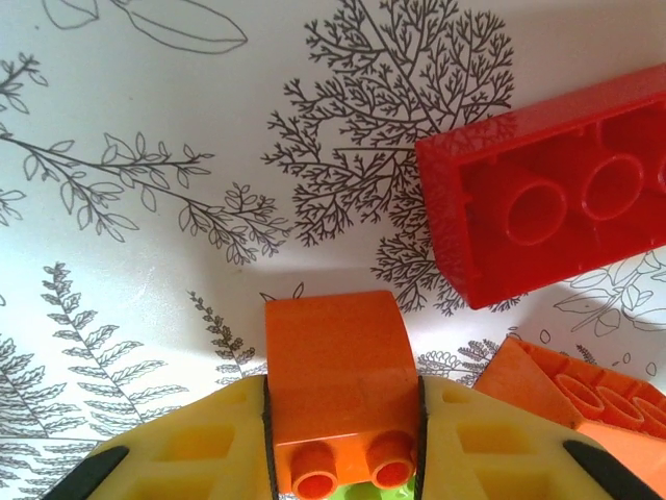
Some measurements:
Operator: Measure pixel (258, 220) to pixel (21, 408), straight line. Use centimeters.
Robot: ~8 cm
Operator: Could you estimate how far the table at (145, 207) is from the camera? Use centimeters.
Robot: Its depth is about 8 cm.
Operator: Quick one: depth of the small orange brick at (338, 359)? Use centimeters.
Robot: The camera is 9 cm from the small orange brick at (338, 359).
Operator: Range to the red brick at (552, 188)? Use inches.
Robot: I'd say 3 in.
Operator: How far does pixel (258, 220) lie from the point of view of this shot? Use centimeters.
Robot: I'd estimate 9 cm.
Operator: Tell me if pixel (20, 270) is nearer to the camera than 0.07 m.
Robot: No.
